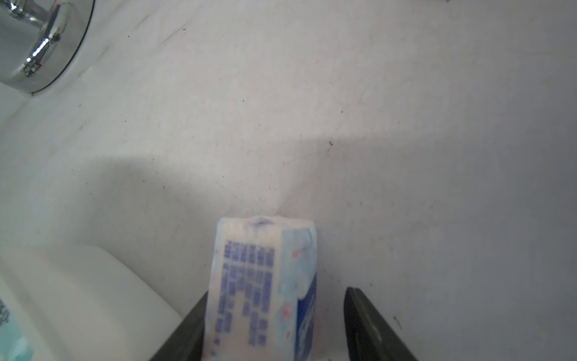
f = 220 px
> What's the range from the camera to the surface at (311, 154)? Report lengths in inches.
about 4.6 inches
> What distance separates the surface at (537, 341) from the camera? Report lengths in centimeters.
about 8.1 centimeters
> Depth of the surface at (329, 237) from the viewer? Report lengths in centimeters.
about 10.9 centimeters
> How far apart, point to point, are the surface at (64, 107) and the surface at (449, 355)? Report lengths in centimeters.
about 32.3 centimeters
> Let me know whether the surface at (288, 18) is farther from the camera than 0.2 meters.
no
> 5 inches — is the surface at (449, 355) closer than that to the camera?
yes
